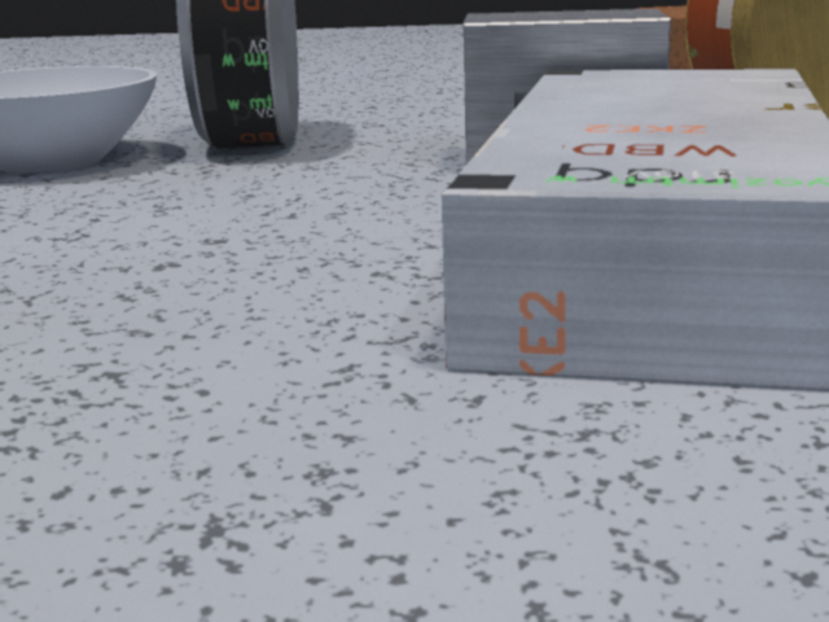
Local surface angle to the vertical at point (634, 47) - 0 deg
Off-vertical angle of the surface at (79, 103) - 20 deg
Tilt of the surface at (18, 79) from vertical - 20 deg
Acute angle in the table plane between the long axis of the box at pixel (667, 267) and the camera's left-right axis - 77 deg
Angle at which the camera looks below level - 19 deg
